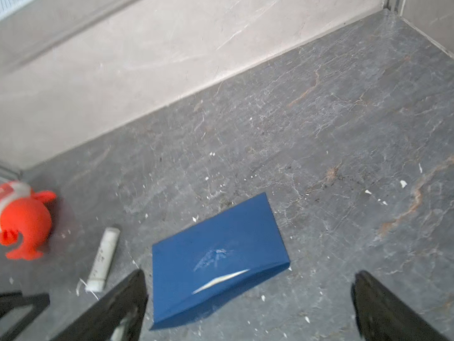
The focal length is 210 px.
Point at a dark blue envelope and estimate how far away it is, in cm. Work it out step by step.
Pixel: (223, 256)
Edge pixels: (153, 293), (279, 233)
Size in the image = √((279 - 153)² + (293 - 233)²) = 140 px
True size ≈ 21.9 cm
Distance from the camera = focal length · true size / size in the image = 210 · 21.9 / 140 = 32.9 cm
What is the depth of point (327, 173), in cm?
34.3
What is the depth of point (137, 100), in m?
0.588
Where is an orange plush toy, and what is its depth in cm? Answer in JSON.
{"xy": [9, 211], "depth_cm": 45.4}
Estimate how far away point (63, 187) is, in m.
0.551
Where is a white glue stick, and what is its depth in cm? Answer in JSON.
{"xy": [95, 286], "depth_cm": 35.5}
